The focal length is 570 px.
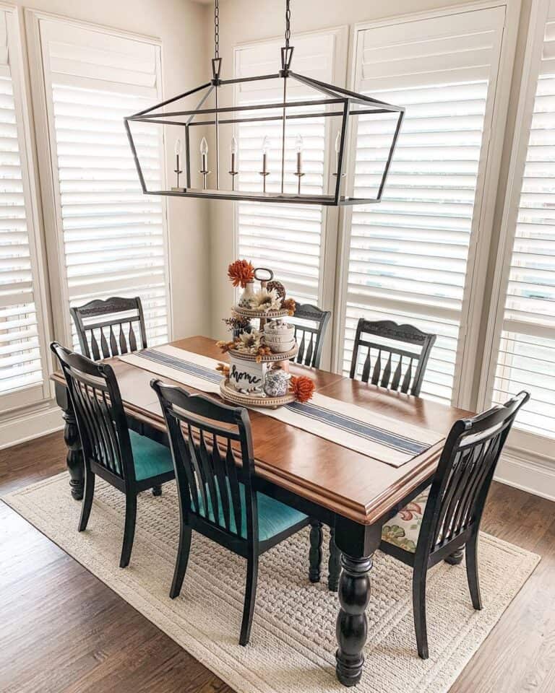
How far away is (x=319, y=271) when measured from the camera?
12.8ft

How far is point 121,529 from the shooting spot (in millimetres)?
2795

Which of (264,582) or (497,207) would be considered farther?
(497,207)

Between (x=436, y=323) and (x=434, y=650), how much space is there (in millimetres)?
1834

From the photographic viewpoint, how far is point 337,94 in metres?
2.13

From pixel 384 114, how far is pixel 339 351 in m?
1.53

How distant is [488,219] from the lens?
10.2 feet

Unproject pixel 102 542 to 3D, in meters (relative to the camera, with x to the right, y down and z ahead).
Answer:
(-0.83, 0.93, 2.71)

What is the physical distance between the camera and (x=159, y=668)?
2037 millimetres

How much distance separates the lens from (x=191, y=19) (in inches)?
164

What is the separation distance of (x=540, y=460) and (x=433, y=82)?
7.18ft

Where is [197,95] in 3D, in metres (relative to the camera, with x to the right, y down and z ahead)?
(-0.60, -1.89, 4.28)

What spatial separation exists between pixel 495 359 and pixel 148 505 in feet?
6.83

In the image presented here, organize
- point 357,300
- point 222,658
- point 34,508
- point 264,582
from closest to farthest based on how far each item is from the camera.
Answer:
point 222,658, point 264,582, point 34,508, point 357,300

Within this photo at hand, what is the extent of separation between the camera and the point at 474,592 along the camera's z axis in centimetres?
232

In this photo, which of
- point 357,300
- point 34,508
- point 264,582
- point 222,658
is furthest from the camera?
point 357,300

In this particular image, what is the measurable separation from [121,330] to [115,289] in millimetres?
784

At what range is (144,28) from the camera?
388 centimetres

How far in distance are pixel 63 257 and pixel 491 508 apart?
3003mm

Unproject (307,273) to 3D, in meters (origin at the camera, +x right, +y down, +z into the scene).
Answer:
(0.21, -0.51, 4.00)

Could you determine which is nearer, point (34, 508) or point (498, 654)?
point (498, 654)

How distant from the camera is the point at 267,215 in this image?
164 inches
